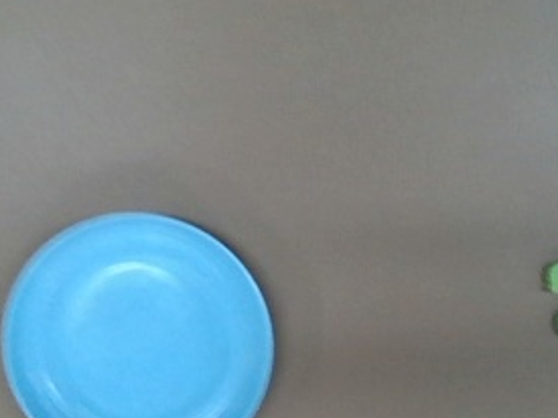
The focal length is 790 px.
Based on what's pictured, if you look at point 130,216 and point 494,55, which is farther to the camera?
point 494,55

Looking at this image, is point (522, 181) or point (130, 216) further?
point (522, 181)

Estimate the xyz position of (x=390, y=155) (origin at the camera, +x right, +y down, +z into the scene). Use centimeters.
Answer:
(8.2, -3.8, 60.1)

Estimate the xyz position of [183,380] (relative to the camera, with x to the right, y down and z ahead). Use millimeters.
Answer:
(-74, 132, 593)

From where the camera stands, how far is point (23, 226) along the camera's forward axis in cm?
58.3

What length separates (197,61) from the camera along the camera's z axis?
58.6 cm

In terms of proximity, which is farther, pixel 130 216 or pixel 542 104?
pixel 542 104

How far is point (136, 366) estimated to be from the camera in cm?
59.0

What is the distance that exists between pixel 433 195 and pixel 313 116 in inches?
4.23

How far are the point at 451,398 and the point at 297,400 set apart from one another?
0.397 ft

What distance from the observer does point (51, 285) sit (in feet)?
1.895

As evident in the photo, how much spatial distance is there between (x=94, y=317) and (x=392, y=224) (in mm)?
236

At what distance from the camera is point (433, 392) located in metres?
0.614

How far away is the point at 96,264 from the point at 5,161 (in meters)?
0.102

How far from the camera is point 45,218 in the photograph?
0.584m

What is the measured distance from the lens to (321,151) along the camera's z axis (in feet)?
1.957

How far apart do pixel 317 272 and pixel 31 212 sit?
0.221 meters

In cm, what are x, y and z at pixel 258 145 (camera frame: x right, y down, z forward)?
(-1.6, -4.6, 59.3)

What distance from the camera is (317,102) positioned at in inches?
23.41

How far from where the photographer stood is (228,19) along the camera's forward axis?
58.6 cm

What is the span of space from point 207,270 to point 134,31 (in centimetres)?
18.2
